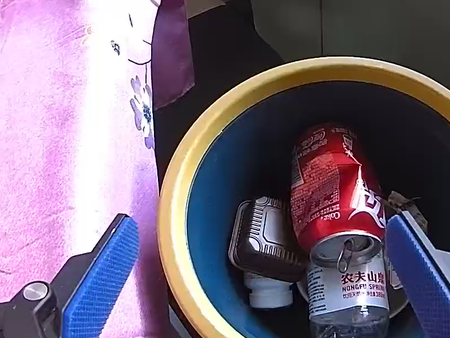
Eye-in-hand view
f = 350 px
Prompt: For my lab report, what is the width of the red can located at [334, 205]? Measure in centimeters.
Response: 6.8 centimeters

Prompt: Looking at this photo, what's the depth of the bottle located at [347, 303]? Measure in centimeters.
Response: 23.7 centimeters

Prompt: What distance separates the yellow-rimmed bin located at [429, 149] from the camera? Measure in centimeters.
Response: 25.9 centimeters

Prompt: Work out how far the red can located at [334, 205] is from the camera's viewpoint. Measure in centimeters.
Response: 23.9 centimeters

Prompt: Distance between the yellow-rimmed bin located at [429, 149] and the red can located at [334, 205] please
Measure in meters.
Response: 0.094 meters

